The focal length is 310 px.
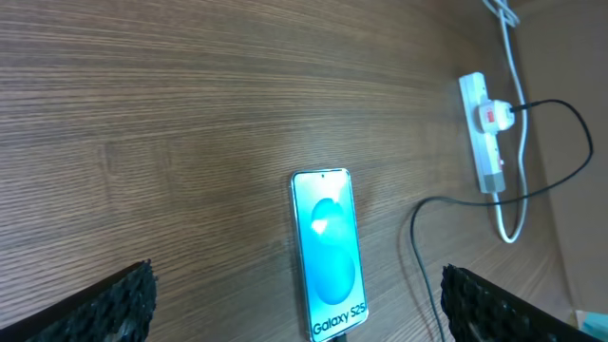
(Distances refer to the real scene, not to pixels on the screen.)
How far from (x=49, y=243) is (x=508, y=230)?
0.655 m

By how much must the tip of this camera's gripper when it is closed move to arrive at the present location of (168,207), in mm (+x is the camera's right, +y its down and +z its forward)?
(-89, -10, 109)

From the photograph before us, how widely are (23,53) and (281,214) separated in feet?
0.630

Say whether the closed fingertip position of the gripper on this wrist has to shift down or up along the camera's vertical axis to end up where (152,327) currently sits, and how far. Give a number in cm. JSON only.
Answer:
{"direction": "down", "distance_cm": 6.2}

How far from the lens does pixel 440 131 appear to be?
17.74 inches

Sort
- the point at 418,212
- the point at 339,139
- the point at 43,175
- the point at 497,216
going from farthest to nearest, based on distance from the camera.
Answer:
the point at 497,216, the point at 418,212, the point at 339,139, the point at 43,175

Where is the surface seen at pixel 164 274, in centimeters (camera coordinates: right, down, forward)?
(-9.0, 6.6, 19.6)

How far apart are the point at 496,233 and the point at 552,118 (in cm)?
41.0

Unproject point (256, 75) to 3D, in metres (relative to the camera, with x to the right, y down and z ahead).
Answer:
(-0.041, -0.082, 0.263)

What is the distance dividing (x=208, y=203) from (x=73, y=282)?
8.8 centimetres

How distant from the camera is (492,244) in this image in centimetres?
51.1

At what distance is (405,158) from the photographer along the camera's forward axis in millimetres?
384

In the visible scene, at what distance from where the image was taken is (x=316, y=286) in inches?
10.23

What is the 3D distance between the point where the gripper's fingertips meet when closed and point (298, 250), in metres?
0.169

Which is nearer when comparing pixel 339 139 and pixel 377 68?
pixel 339 139

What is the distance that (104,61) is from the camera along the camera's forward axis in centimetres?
19.2

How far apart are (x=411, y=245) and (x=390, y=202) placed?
6.2cm

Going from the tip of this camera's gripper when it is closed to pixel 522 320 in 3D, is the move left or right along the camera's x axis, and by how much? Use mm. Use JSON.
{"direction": "right", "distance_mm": 48}

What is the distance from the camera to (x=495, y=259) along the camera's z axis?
0.511m

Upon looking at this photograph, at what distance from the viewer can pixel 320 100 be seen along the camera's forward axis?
0.307 m

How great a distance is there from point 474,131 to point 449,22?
196 millimetres

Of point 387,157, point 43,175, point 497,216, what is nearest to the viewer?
point 43,175

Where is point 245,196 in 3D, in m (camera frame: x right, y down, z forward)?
(-0.046, 0.019, 0.240)

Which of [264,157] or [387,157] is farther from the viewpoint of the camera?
[387,157]

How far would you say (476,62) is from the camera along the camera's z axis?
57.9 centimetres

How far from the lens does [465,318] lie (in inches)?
3.39
